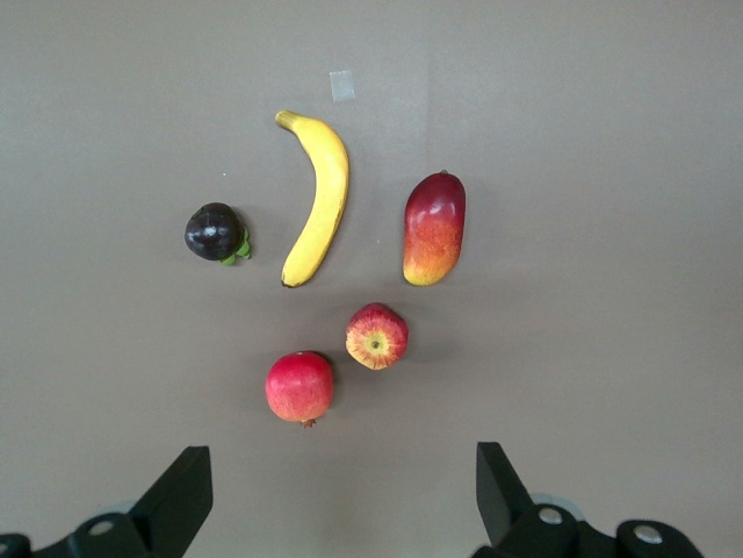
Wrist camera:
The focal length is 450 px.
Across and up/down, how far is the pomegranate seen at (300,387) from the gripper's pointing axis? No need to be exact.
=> Left by 0.07 metres, then down by 0.08 metres.
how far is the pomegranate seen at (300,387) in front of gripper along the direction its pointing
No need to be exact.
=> 0.31 metres.
